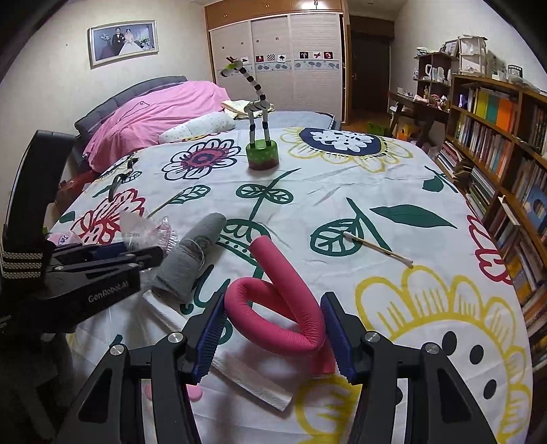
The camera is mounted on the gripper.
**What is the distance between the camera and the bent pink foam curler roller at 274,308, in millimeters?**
114

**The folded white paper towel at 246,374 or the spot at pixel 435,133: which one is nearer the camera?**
folded white paper towel at 246,374

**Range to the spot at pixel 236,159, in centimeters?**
32.9

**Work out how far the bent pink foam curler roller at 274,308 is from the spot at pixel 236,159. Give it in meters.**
0.270

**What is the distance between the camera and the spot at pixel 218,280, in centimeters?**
16.4

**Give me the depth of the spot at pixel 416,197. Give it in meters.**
0.228

